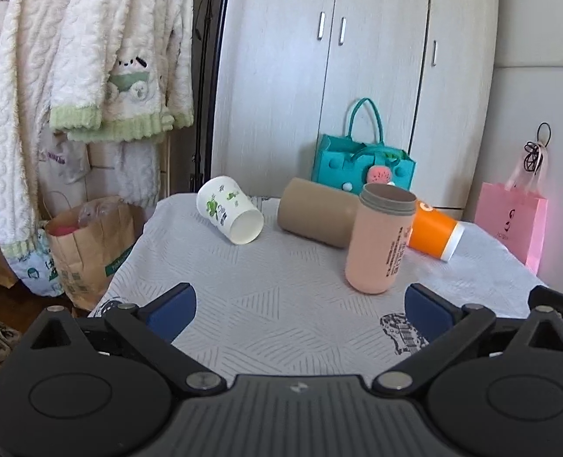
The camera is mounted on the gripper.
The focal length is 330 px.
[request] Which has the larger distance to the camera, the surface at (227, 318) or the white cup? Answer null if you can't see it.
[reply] The white cup, by depth.
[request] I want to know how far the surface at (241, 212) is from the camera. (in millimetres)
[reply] Approximately 400 mm.
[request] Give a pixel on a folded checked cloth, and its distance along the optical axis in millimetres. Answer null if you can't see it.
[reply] null
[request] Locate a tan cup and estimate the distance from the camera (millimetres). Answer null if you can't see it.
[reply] (315, 216), 426 mm
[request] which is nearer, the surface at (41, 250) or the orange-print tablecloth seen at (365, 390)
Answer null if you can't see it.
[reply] null
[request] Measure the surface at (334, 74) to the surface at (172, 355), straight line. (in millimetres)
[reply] I get 1064 mm.
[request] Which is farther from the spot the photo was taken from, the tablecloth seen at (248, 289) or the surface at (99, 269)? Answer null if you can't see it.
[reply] The surface at (99, 269), it's more distant.
